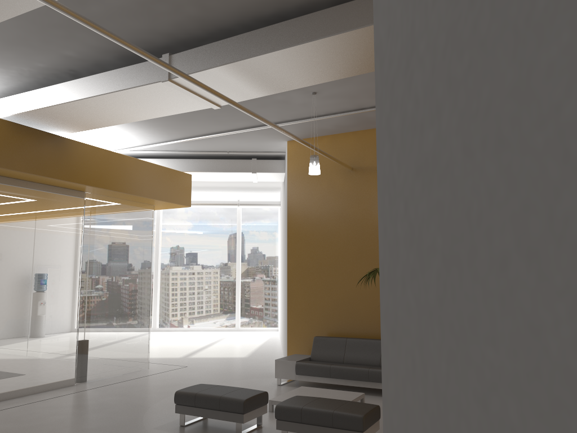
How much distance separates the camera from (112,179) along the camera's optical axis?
8728mm

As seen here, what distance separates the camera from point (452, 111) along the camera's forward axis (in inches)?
38.7

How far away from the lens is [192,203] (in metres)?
15.2

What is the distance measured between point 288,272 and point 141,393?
3400 mm

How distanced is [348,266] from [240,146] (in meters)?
3.40

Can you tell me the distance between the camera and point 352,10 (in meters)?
4.72

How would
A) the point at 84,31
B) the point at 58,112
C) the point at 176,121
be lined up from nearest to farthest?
the point at 84,31 < the point at 58,112 < the point at 176,121

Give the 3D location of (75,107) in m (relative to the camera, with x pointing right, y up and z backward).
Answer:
(-2.84, 1.46, -6.68)

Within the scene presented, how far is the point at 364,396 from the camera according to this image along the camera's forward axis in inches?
279

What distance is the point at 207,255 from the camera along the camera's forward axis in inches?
695

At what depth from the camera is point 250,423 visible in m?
6.14

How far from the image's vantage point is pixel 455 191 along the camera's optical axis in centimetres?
97

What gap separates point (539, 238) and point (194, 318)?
686 inches

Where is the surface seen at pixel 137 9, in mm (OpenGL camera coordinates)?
(-1553, 2128, -5150)

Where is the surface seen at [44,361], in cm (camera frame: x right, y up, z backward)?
(-387, -229, -791)

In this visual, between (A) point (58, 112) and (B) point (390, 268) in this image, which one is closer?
(B) point (390, 268)

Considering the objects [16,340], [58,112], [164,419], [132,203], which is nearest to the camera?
[164,419]

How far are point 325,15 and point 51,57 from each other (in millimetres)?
3617

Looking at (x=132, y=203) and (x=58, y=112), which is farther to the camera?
(x=132, y=203)

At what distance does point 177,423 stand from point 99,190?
171 inches

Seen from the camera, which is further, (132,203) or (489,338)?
(132,203)

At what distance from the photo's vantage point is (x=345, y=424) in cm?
499

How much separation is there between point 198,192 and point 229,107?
315 inches
